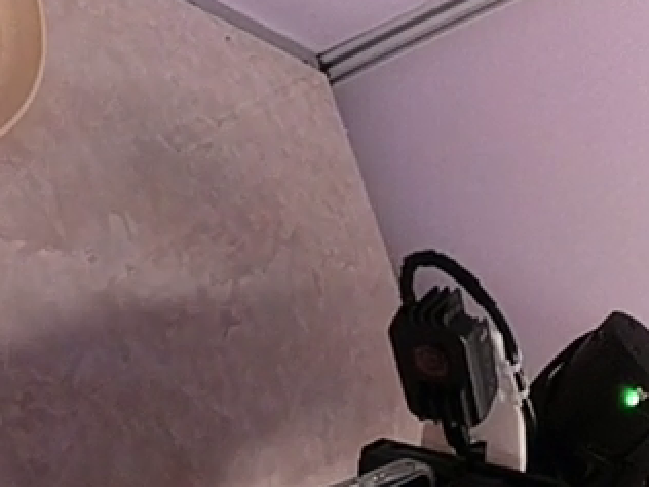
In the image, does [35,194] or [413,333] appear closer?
[413,333]

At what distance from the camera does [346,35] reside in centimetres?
80.4

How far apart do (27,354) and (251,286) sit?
0.203 metres

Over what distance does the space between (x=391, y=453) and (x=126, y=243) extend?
0.178 meters

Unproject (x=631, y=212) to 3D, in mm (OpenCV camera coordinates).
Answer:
(318, -36, 708)

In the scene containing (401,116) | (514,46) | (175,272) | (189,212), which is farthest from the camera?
(401,116)

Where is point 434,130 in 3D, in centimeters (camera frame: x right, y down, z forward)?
(12.4, -12.8, 81.1)

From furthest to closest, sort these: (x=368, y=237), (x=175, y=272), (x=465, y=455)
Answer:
(x=368, y=237), (x=175, y=272), (x=465, y=455)

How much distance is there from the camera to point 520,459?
0.984 ft

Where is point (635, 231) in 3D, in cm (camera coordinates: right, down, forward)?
(32.1, -1.7, 70.6)

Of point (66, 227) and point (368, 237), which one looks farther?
point (368, 237)

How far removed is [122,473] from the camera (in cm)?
31.4

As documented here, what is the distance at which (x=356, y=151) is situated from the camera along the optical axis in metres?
0.850

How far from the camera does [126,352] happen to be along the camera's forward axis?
349 millimetres

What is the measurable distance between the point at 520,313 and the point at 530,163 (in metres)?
0.161

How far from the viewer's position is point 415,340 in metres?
0.279

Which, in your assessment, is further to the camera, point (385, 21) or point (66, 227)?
point (385, 21)

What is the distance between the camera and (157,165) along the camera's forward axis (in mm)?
434

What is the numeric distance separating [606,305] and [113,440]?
55.9 centimetres

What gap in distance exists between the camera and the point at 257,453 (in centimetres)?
41.4

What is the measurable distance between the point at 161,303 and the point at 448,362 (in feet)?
0.588

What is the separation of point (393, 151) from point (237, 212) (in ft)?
1.228

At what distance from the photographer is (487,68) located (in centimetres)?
78.6
